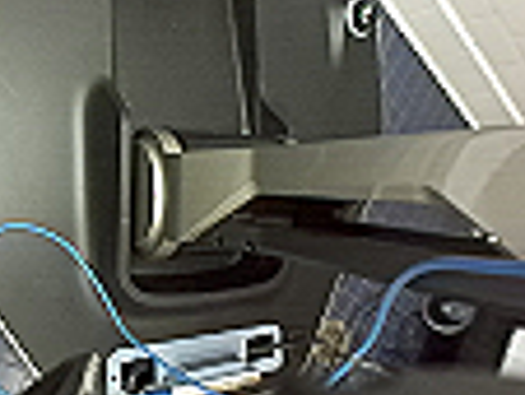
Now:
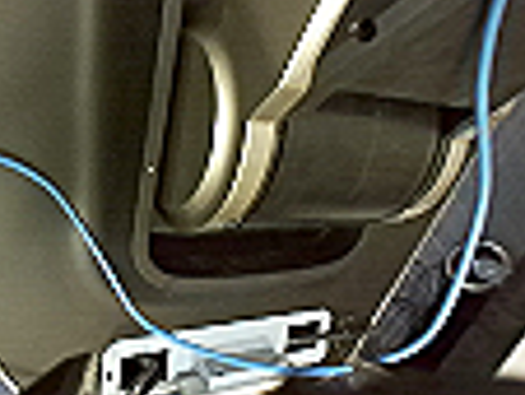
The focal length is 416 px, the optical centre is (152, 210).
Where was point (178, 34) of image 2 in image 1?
[132, 144]
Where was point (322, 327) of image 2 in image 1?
[275, 339]
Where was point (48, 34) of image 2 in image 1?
[57, 151]
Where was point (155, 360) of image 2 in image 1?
[147, 364]
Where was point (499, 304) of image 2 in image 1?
[472, 340]
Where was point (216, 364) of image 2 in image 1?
[190, 364]
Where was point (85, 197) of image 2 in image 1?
[85, 245]
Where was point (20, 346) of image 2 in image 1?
[48, 352]
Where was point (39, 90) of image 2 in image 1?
[53, 183]
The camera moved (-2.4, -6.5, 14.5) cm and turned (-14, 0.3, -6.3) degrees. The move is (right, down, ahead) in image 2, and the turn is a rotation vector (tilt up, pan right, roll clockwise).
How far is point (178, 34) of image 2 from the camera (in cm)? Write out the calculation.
Same point in image 1: (132, 144)
Lens distortion: small
Corrected for the turn = (132, 144) rotated by (14, -0.3, 6.3) degrees = (142, 31)
Disparity in x = 142 - 178 = -36 px
Pixels from centre = 142 - 152 = -10 px
Depth = (focal length × move right - pixels from centre × move ahead) / disparity = (416 × (-2.4) - (-10) × 14.5) / (-36) = (-998.4 - (-145)) / (-36) = -853.4 / (-36) = 23.7 cm
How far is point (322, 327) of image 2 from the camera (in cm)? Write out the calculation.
Same point in image 1: (275, 339)
Lens distortion: small
Corrected for the turn = (275, 339) rotated by (14, -0.3, 6.3) degrees = (258, 245)
Disparity in y = 245 - 327 = -82 px
Pixels from centre = 245 - 210 = 35 px
Depth = (focal length × move down - pixels from centre × move ahead) / disparity = (416 × (-6.5) - 35 × 14.5) / (-82) = (-2704 - 507.5) / (-82) = -3211.5 / (-82) = 39.2 cm
